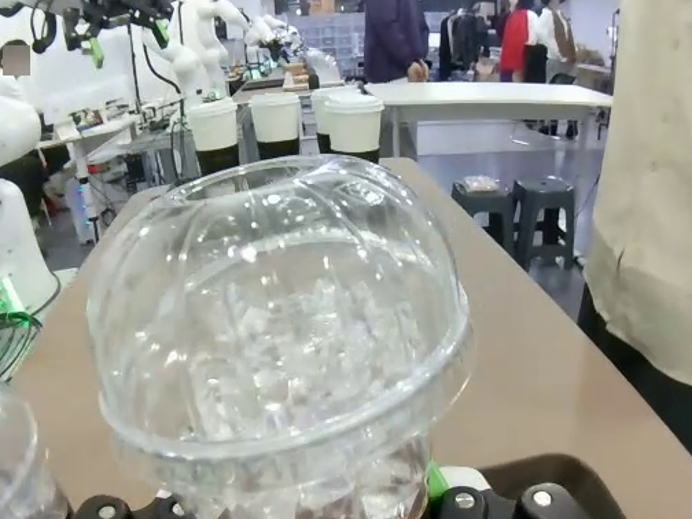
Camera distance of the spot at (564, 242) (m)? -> 2.438 m
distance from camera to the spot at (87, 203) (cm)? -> 242.1 cm
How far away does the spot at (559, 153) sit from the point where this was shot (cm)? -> 434.5 cm
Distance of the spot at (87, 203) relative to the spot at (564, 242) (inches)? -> 100.1 in
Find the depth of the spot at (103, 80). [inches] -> 90.3 in
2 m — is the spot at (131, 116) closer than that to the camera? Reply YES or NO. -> NO
